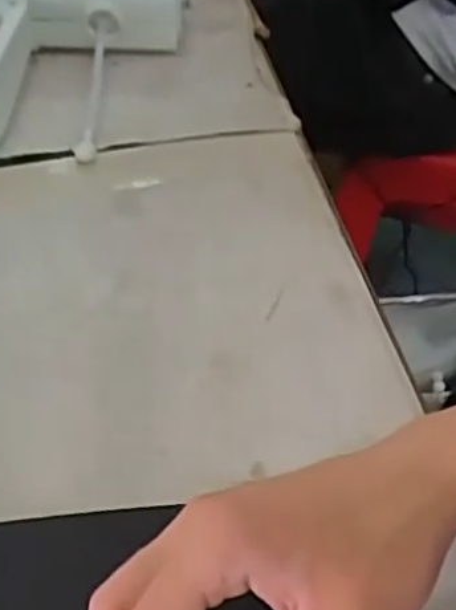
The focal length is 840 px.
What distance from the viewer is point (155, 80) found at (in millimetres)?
632

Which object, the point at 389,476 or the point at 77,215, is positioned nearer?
the point at 389,476

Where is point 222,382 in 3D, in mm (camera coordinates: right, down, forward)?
(-3, 42, 448)

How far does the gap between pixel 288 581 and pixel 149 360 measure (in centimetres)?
21.2

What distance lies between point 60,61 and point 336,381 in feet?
1.14

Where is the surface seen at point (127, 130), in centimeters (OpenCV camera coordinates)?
(-6.9, -11.8, 58.1)

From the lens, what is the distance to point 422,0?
87.7 cm

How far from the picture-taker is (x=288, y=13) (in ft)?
3.23

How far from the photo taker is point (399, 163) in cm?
100.5

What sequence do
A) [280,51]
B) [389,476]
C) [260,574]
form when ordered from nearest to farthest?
[260,574] → [389,476] → [280,51]

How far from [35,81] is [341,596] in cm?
47.5

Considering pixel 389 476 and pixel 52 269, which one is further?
pixel 52 269

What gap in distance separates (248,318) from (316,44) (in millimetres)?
627

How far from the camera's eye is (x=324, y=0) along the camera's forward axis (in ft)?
3.12

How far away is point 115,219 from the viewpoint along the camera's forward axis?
1.731 feet

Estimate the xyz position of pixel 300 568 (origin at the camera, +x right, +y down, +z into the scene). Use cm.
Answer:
(2.3, 8.5, 26.5)

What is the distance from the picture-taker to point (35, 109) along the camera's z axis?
1.932 feet

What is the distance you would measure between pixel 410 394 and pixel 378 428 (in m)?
0.03

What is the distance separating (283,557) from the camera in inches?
10.39

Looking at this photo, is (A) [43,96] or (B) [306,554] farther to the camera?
(A) [43,96]

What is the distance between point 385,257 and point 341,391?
0.68 m

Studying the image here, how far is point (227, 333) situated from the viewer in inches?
18.46

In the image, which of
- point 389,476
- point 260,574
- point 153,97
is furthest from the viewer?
point 153,97
